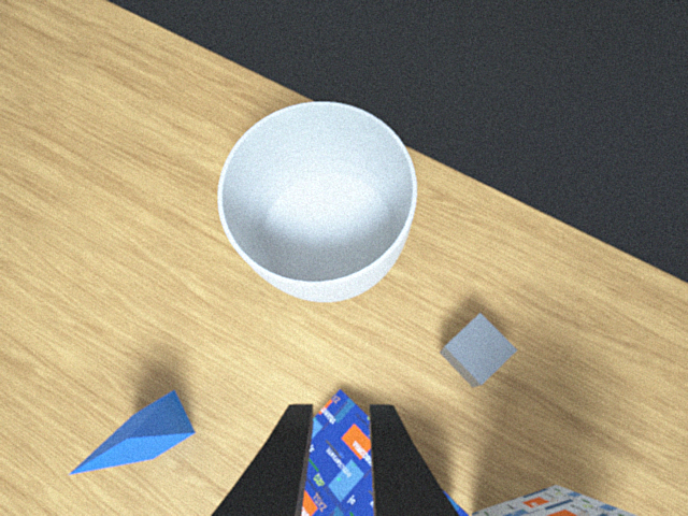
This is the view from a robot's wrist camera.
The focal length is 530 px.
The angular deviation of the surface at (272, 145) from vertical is 3°.
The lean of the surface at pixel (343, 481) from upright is 51°.
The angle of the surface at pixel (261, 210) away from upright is 12°.
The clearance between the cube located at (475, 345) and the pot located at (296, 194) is 9.0 centimetres.
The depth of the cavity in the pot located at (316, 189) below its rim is 12.5 centimetres.
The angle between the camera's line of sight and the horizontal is 73°.
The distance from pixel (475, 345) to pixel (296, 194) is 26.4 centimetres.
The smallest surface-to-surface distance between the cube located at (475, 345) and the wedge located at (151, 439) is 26.6 centimetres.
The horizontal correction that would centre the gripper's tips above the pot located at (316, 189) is 20.3 centimetres.
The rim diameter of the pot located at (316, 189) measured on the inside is 17.4 centimetres.
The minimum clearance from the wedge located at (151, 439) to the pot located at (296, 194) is 15.2 centimetres.
